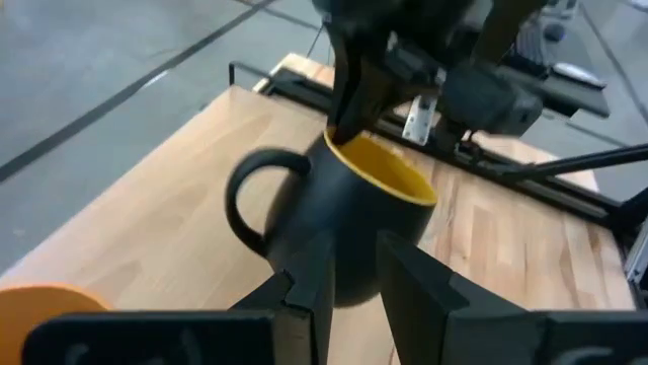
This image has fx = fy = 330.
Looking at the gripper, is the stubby dark handle off to its left or its right?
=> Left
does the mug at (x=351, y=194) fall within 20 cm of gripper tips
=> Yes
What is the projected distance from the fingertips to the stubby dark handle along the approach direction?
=> Roughly 9.1 cm
